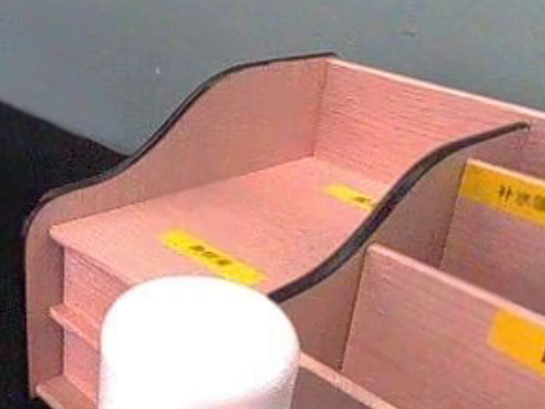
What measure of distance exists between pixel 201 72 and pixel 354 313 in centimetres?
33.0

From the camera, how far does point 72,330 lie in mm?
300

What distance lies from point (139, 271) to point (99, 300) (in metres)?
0.029

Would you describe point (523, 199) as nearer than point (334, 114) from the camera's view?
Yes

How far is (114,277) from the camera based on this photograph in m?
0.276

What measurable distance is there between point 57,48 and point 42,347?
0.420m

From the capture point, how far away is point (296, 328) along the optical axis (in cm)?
25.0

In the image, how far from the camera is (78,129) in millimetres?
675

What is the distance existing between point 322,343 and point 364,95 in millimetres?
163

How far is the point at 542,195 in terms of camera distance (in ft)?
0.944

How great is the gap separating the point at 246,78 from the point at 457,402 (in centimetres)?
17.7

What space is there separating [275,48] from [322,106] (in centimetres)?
12.4

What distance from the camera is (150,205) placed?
0.329 metres

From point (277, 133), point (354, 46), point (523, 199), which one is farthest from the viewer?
point (354, 46)

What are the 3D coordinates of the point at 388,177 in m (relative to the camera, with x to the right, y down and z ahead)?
(0.057, -0.013, 0.391)

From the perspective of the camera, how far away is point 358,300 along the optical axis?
0.274 meters

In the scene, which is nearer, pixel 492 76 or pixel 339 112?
pixel 339 112

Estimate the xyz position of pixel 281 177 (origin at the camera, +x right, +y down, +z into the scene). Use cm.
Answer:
(0.3, -1.4, 38.5)

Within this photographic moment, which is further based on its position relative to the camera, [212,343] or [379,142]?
[379,142]

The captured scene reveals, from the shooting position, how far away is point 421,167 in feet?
0.932

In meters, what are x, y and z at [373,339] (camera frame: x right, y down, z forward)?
(0.035, 0.049, 0.274)

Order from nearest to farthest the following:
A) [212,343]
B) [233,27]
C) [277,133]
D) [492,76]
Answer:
[212,343]
[277,133]
[492,76]
[233,27]

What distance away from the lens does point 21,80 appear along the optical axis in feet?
2.341
